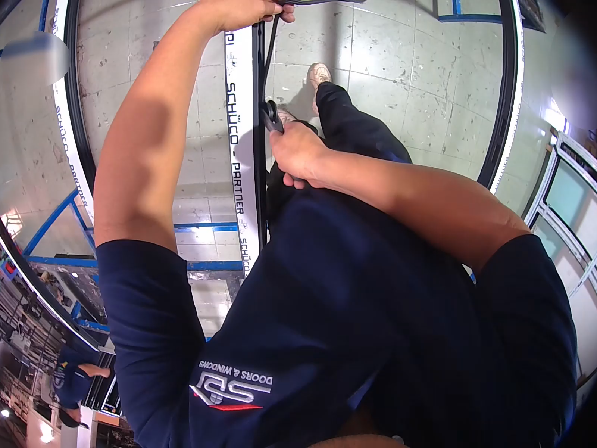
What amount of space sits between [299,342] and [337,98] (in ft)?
3.25

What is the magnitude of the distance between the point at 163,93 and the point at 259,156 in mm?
262

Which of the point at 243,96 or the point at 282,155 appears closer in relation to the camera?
the point at 282,155

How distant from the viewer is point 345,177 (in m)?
0.26

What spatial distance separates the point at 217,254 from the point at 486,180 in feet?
5.78

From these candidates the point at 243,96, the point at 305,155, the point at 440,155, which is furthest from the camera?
the point at 440,155

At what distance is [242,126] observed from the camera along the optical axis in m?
0.37

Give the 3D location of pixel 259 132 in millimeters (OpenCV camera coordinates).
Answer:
(-67, -165, 384)

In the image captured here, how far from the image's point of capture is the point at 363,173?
25.1 centimetres

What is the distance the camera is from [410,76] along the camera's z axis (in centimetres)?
107.0

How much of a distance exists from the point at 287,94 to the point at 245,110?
88.2 centimetres

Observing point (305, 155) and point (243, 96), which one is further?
point (243, 96)

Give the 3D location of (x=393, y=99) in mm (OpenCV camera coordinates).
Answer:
(595, -754, 1171)

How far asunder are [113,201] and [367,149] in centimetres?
48.4

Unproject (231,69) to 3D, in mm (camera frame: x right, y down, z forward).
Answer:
(-102, -254, 301)

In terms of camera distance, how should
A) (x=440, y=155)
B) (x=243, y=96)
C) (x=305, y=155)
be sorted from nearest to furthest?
(x=305, y=155), (x=243, y=96), (x=440, y=155)

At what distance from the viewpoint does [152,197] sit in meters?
0.19

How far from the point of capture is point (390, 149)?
1.563ft

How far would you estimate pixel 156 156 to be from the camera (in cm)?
17.5

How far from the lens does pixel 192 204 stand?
4.645ft

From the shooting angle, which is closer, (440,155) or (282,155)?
(282,155)

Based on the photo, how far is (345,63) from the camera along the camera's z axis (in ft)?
3.30

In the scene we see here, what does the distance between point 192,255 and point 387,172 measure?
5.713 ft
